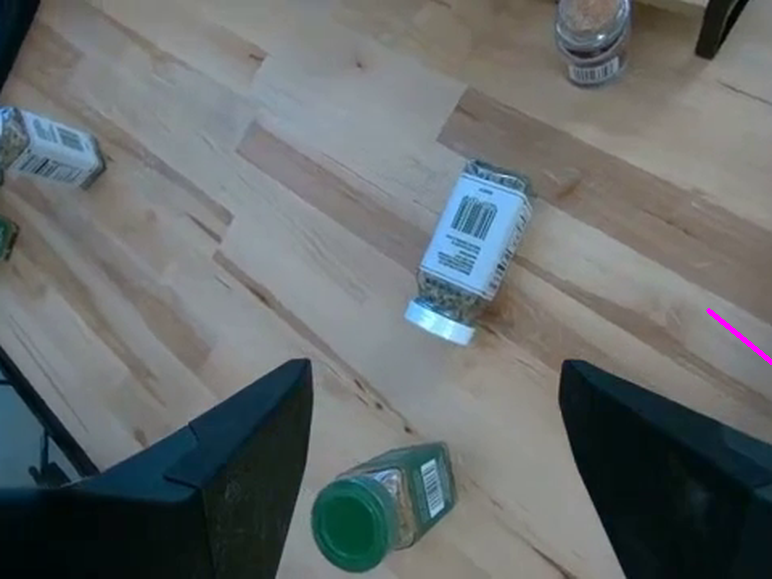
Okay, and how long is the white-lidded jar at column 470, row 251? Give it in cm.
about 10.5 cm
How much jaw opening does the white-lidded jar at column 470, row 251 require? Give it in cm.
about 4.9 cm
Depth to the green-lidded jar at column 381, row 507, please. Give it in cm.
about 25.2 cm
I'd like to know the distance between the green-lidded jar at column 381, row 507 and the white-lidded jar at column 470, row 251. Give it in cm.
about 14.9 cm
